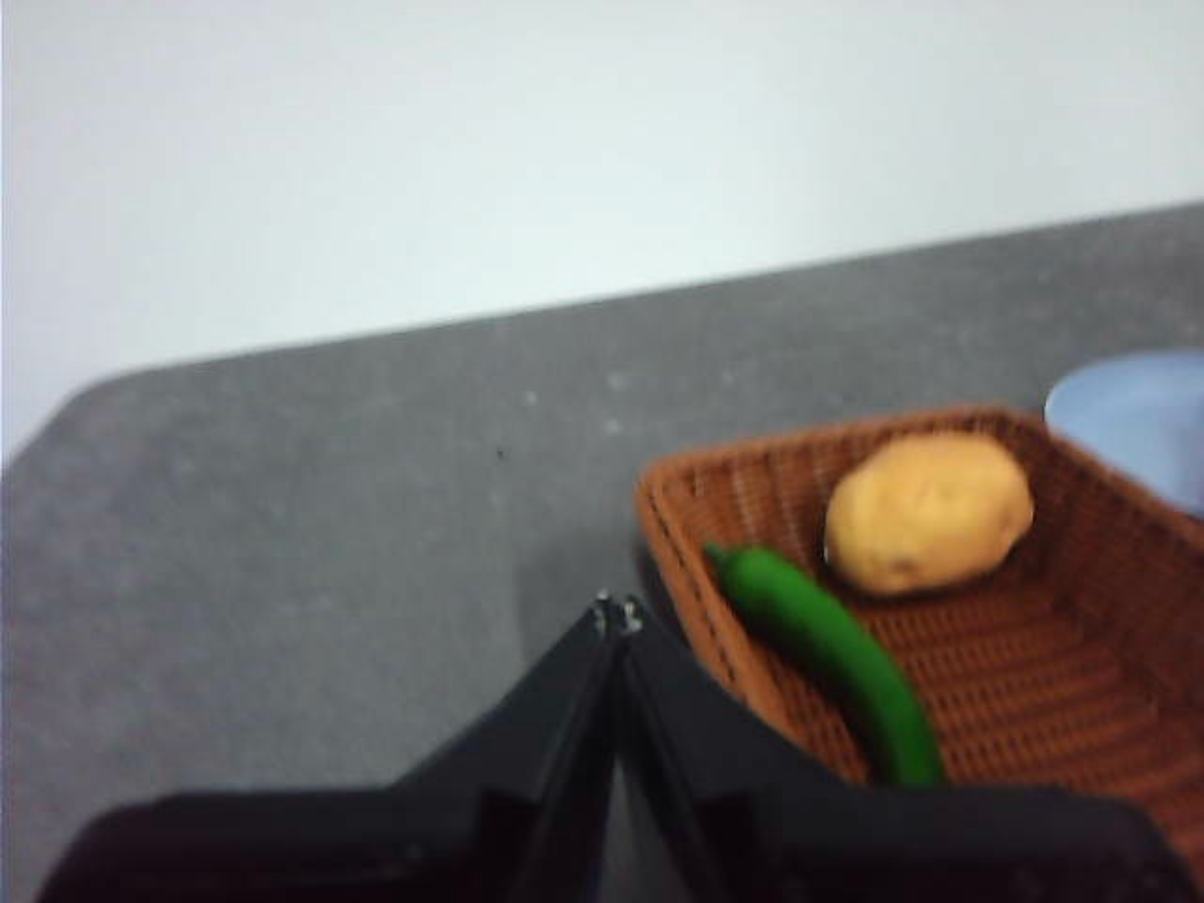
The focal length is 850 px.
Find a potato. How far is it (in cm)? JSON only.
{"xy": [926, 514], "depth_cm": 33.9}
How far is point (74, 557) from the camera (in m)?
0.485
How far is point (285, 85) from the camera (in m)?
0.664
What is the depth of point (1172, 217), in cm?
85.5
